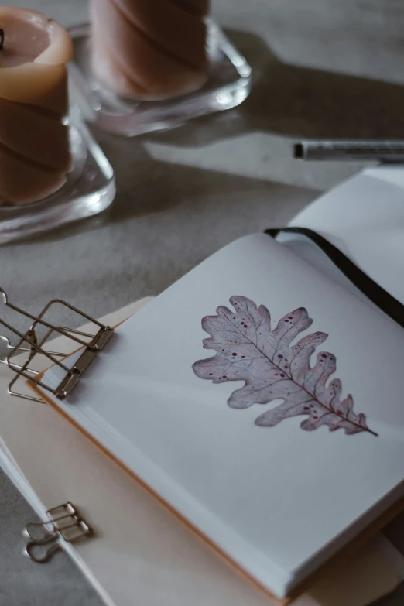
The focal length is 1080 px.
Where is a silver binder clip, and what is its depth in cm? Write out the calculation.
Position in the image: (55, 532)
Edges: (25, 552), (80, 515)
Size in the image = √((80 - 25)² + (552 - 515)²) = 66 px
Actual size ≈ 2.8 cm
Distance from the camera = focal length · actual size / size in the image = 1080 · 2.8 / 66 = 45.8 cm
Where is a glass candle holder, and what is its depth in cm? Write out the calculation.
Position in the image: (166, 110)
Edges: (75, 97), (250, 80)
Size in the image = √((250 - 75)² + (97 - 80)²) = 176 px
Actual size ≈ 10.6 cm
Distance from the camera = focal length · actual size / size in the image = 1080 · 10.6 / 176 = 65.0 cm
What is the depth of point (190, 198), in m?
0.608
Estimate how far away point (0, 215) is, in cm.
56.7
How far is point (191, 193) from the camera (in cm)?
61.0
